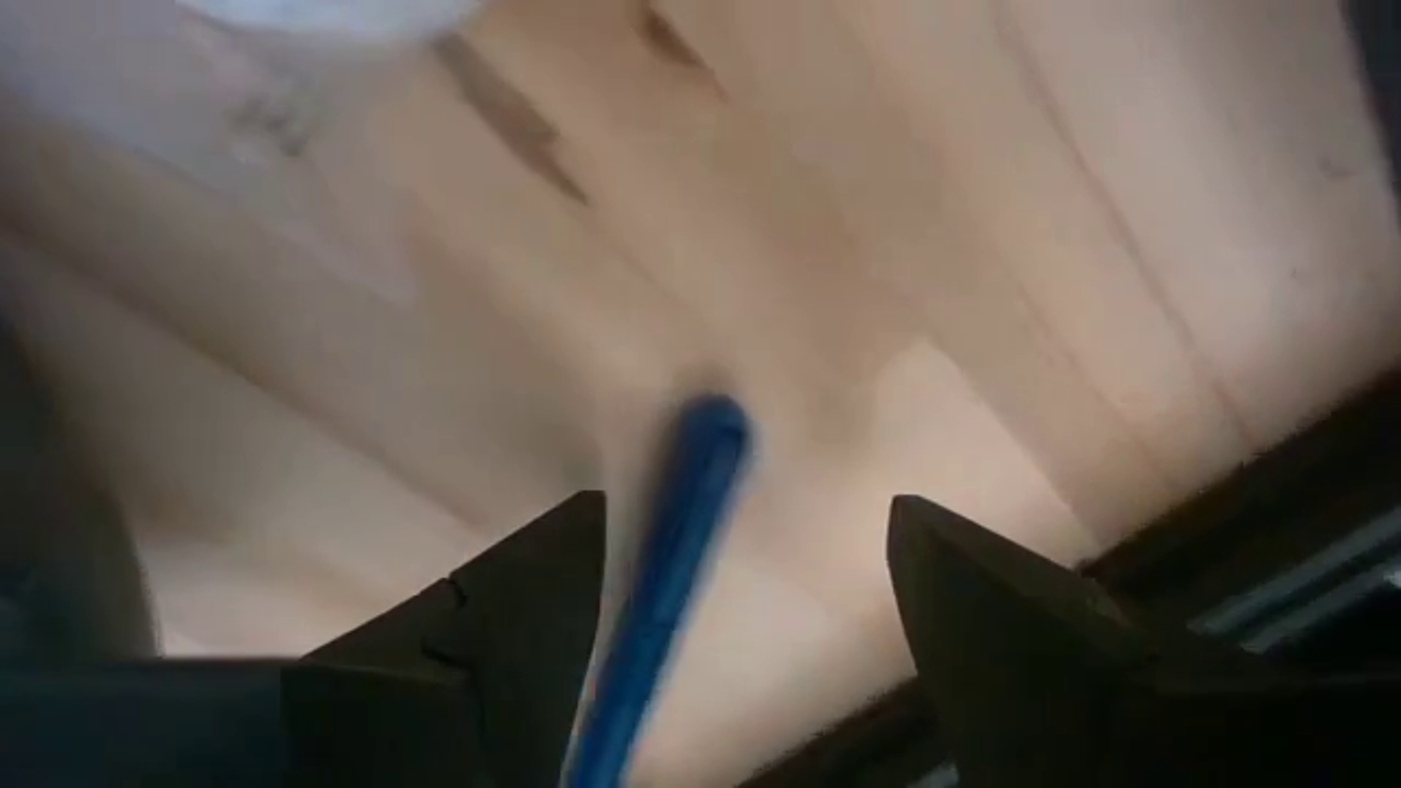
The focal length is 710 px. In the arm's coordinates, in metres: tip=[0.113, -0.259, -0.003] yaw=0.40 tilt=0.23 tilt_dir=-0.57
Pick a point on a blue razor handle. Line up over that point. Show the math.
Blue razor handle: pixel (668, 574)
Going straight down, the gripper lands at: (749, 474)
Error right in the picture ≈ -0.015 m
Error up in the picture ≈ -0.014 m
Picture right, in the arm's axes = (cos(yaw), sin(yaw)) = (cos(0.40), sin(0.40)) = (0.921, 0.389)
Picture up, in the arm's axes = (-sin(yaw), cos(yaw)) = (-0.389, 0.921)
Move = error right · picture right + error up · picture up = -0.015 · (0.921, 0.389) + (-0.014) · (-0.389, 0.921) = (-0.008, -0.019) m
Target = tip + move = (0.113, -0.259) + (-0.008, -0.019) = (0.105, -0.278) m
Distance to move = √((-0.008)² + (-0.019)²) = 0.021 m
Lined up already (within 0.02 m)? 0.021 ≥ 0.02, so no
